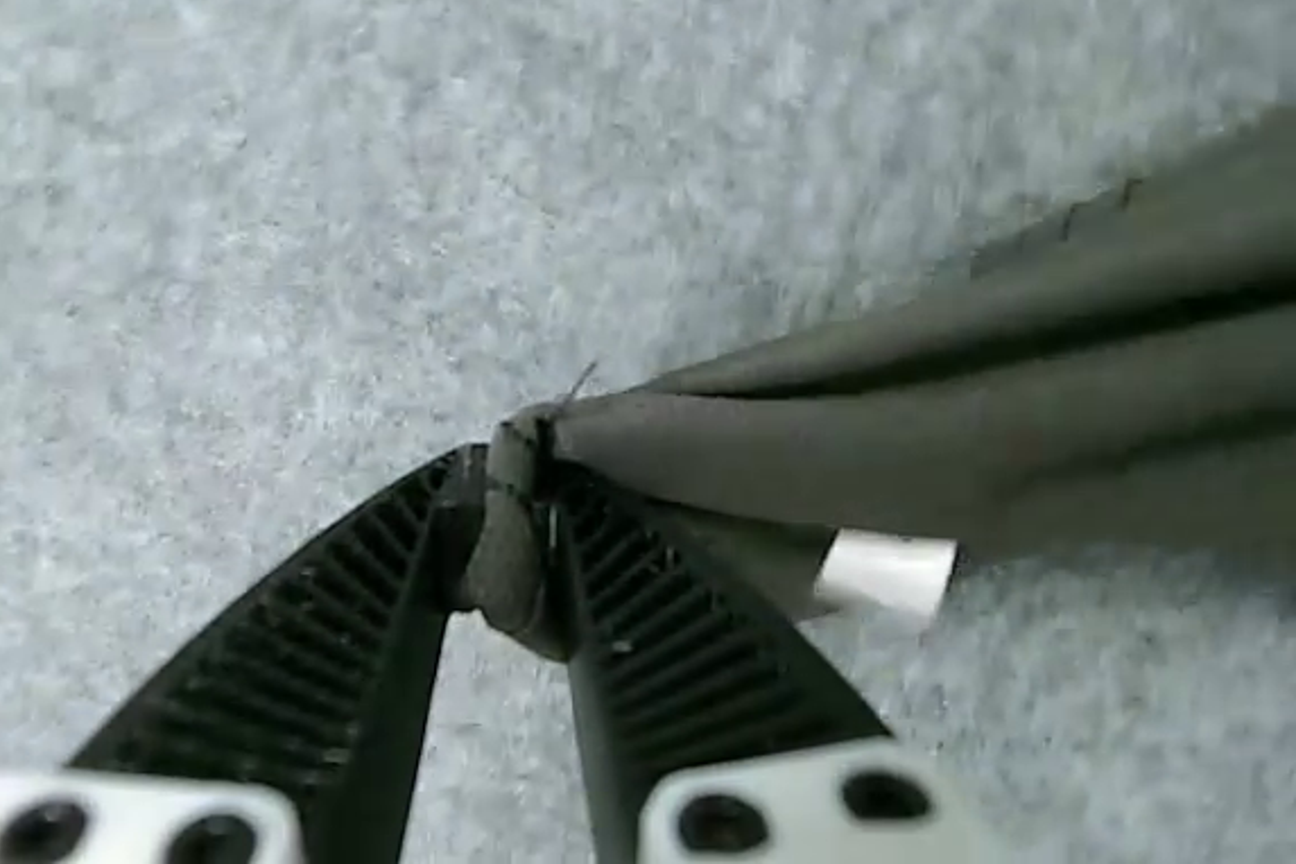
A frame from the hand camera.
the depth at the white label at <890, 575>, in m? 0.148
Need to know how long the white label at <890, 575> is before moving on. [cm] 1.8
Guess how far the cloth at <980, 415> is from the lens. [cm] 13.9
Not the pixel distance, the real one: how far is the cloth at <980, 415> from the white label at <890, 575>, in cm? 2.7
